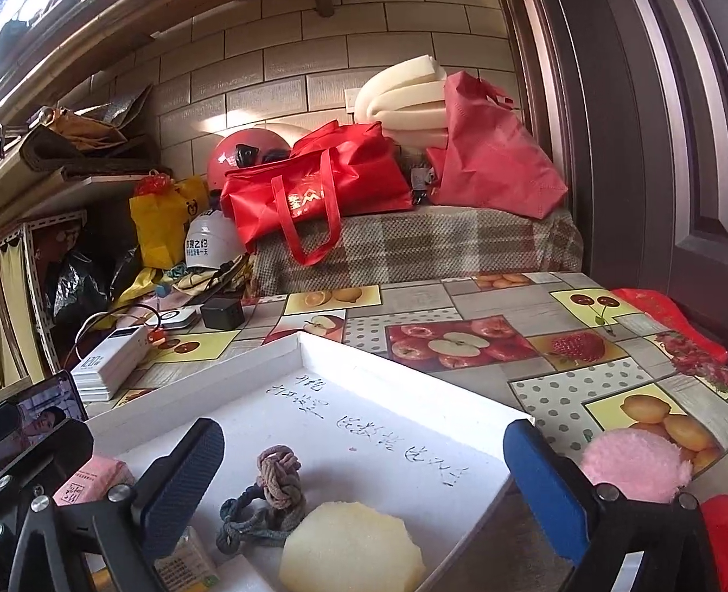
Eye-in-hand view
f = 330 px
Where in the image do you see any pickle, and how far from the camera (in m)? No pickle in view, so I can't say.
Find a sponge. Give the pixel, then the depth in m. (351, 559), 0.117m
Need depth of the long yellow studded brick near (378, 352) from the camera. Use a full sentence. I'd need a view that shows the long yellow studded brick, and this one doesn't.
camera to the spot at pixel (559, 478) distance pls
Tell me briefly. Around 0.067m.
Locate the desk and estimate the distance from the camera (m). (476, 304), 0.471m
